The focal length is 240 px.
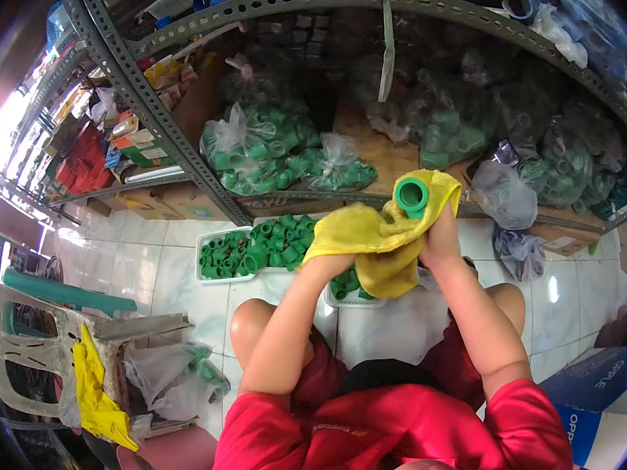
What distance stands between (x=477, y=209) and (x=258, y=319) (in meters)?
0.63

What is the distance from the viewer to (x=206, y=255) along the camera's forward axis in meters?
0.91

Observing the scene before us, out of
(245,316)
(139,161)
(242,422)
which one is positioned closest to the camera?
(242,422)

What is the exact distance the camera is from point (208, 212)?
913 mm

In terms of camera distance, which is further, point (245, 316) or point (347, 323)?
point (347, 323)

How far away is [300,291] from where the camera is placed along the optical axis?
1.047 ft

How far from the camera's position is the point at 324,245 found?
1.077 feet

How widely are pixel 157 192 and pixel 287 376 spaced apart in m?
0.82

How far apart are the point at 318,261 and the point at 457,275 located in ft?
0.64

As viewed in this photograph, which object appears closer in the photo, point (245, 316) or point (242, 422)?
point (242, 422)

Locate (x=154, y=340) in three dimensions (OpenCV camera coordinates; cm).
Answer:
(-71.7, 46.0, 82.5)

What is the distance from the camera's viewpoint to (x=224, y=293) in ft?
2.84

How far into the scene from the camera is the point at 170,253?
95.4 cm

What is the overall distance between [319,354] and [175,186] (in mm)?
703

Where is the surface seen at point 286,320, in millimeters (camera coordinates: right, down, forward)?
(-38, 116, 315)

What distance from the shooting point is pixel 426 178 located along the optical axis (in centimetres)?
31.6

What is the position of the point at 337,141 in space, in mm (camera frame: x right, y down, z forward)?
(58, -234, 568)

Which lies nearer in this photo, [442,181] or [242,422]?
[242,422]

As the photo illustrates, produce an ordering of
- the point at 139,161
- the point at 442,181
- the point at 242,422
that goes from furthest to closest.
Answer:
the point at 139,161
the point at 442,181
the point at 242,422

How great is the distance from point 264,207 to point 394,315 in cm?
56.3

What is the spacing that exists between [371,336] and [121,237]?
1382mm

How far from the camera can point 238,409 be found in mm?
234

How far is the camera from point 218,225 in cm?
101.4
